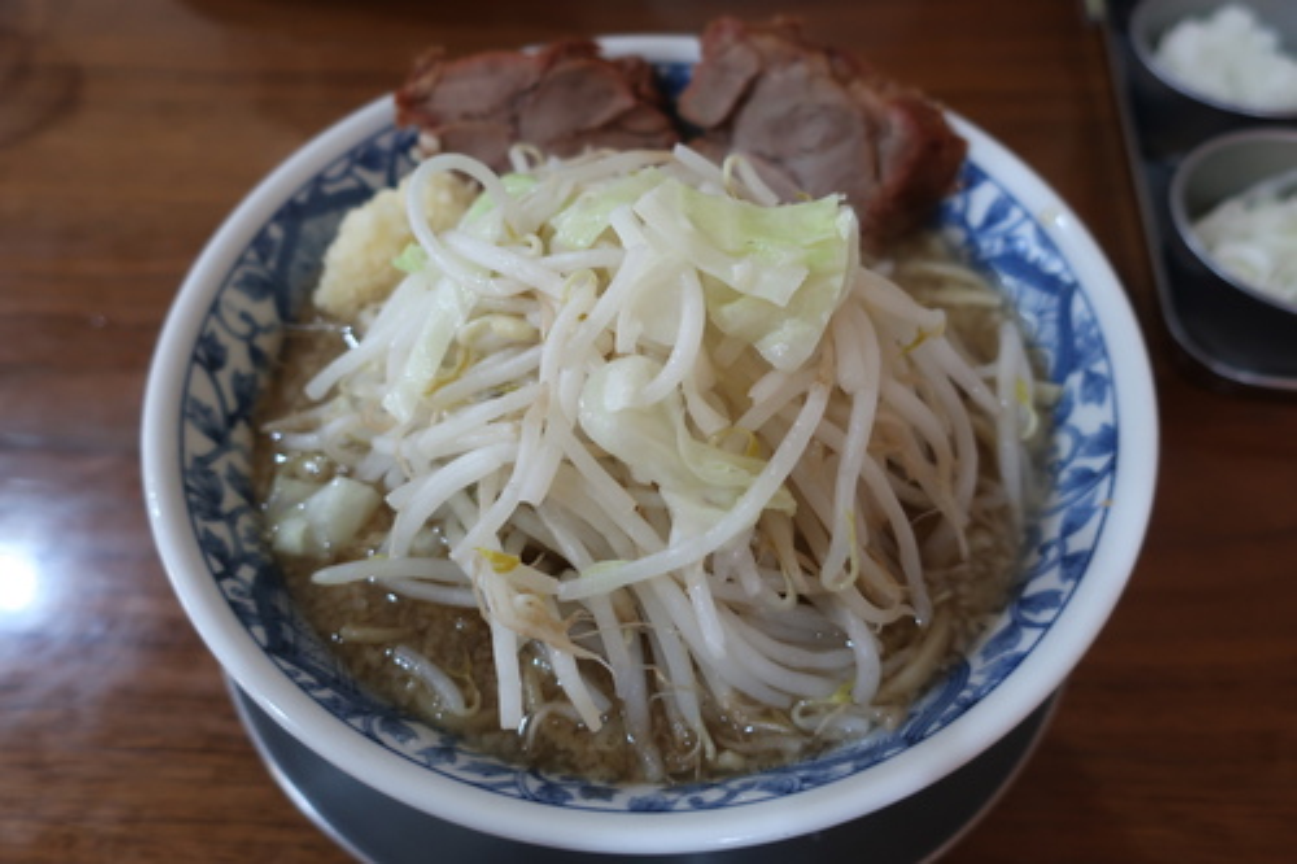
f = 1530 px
Depth order question: does the spot at pixel (1194, 447) come after the spot at pixel (97, 84) going away from the camera? Format: JSON
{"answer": false}
Say the depth of the grilled pork slice located at (823, 125). Use cm. Format: JSON
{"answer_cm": 38.3}
the depth at the spot at pixel (281, 227), in cm? Format: JSON
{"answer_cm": 37.4}
Please tell me the depth of the spot at pixel (743, 304) as seen from the camera. Use cm. Format: JSON
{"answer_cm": 29.9}
What's the distance between the spot at pixel (743, 304) and the grilled pork slice located at (823, 125), in cm? Format: JSON
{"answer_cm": 10.3}
